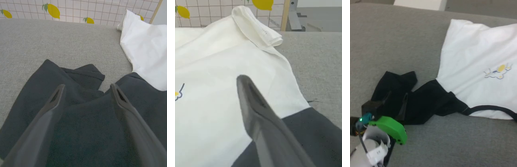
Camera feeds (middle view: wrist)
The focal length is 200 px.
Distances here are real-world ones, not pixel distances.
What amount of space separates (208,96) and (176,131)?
50mm

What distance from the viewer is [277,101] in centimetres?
21.9

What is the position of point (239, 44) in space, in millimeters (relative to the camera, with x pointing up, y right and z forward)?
(52, -24, 271)

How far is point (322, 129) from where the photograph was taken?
0.652 ft

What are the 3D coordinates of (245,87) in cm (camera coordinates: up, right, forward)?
(-0.2, -0.6, 10.0)

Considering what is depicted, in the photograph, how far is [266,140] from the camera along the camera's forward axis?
0.078 m

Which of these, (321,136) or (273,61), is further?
(273,61)

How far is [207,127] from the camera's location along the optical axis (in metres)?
0.187

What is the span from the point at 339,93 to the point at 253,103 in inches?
6.63

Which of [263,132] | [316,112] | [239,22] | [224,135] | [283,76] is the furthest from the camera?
[239,22]

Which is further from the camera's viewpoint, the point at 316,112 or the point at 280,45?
the point at 280,45

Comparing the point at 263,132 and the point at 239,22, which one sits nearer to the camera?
the point at 263,132

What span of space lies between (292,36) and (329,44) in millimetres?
49

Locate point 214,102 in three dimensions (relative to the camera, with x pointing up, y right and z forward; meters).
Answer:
(-0.020, -0.044, 0.206)

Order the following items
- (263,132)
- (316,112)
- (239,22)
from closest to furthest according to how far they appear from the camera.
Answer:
1. (263,132)
2. (316,112)
3. (239,22)

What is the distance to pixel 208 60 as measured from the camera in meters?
0.236

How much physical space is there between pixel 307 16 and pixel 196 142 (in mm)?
955

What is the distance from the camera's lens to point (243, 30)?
28.5cm

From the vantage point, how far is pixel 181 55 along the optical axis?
9.50 inches

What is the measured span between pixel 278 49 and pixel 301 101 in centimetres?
9.7

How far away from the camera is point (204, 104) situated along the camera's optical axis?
203mm

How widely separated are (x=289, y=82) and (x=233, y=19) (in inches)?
5.09

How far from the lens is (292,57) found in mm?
279
